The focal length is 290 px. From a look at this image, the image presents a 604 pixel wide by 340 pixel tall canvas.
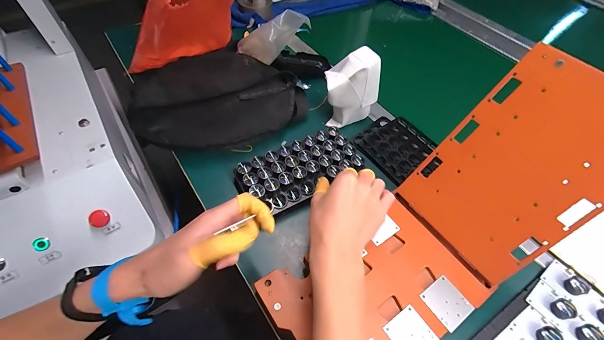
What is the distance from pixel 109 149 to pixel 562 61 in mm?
651

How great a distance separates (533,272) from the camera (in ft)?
1.30

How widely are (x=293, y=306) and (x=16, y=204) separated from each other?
0.46 m

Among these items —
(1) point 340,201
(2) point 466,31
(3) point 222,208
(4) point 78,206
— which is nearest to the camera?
(3) point 222,208

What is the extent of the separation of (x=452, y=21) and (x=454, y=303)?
2.540 ft

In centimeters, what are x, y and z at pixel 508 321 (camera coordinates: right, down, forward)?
(25.5, 18.7, 35.1)

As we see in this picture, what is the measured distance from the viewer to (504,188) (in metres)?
0.33

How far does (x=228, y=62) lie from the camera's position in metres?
0.55

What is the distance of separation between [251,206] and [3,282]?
0.45 metres

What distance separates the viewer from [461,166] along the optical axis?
0.36 metres

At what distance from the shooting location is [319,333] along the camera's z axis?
0.25 m

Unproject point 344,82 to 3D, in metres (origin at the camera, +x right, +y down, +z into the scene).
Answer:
(0.069, -0.143, 0.467)

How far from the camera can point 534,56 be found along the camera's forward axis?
0.32 m

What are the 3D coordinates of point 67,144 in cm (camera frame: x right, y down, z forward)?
(-41.6, -4.5, 50.7)

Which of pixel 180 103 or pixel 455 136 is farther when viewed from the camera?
pixel 180 103

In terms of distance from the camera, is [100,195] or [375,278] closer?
[375,278]

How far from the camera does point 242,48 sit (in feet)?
2.00

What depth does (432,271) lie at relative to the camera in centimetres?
35.5

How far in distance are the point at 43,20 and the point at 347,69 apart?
0.65 metres

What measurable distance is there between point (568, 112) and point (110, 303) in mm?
488

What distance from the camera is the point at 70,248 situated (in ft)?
1.55

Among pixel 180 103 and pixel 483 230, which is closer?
pixel 483 230

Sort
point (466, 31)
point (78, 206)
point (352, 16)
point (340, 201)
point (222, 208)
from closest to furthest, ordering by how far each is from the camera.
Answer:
1. point (222, 208)
2. point (340, 201)
3. point (78, 206)
4. point (466, 31)
5. point (352, 16)
